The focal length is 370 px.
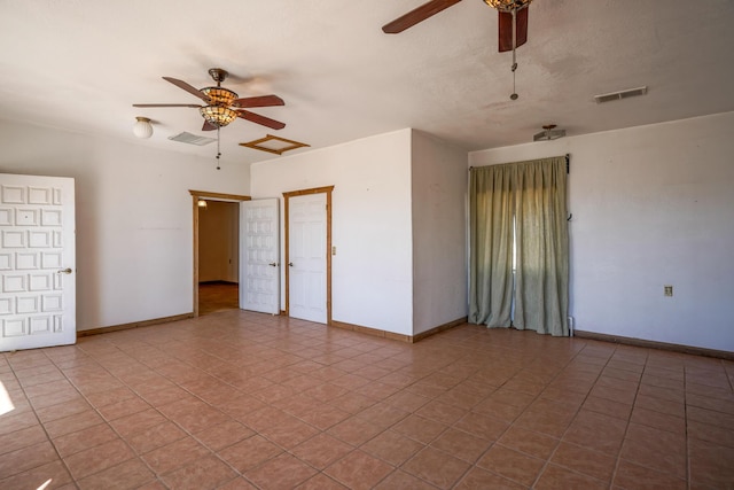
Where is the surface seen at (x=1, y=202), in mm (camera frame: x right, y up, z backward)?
(-4384, 509, -4387)

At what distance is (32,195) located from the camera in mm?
4555

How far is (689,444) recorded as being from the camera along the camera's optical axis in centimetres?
250

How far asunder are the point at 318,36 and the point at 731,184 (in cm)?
496

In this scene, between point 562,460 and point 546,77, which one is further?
point 546,77

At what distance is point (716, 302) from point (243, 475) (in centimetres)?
540

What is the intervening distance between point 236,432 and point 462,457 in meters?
1.59

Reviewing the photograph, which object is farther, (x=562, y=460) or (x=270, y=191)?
(x=270, y=191)

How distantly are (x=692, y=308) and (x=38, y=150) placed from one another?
28.0 feet

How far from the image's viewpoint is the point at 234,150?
6027 millimetres

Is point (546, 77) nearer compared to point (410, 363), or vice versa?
point (546, 77)

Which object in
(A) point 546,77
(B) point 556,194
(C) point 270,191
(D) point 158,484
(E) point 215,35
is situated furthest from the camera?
(C) point 270,191

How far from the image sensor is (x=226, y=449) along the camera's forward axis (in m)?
2.43

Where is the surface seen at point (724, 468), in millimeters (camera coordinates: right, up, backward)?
(2196, -1374, -2246)

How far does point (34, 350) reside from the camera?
4.53 meters

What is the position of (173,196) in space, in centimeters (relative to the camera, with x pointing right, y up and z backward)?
(-323, 80, -611)

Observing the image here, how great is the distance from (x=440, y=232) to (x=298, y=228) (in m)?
2.43

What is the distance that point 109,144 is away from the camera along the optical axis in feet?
17.7

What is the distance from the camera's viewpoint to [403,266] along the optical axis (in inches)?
195

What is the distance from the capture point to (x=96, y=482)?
2.10m

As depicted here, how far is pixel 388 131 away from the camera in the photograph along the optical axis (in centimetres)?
500

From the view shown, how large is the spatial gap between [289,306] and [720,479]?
5575 millimetres

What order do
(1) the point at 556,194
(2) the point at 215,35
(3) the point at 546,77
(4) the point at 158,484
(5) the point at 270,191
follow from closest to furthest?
(4) the point at 158,484 < (2) the point at 215,35 < (3) the point at 546,77 < (1) the point at 556,194 < (5) the point at 270,191
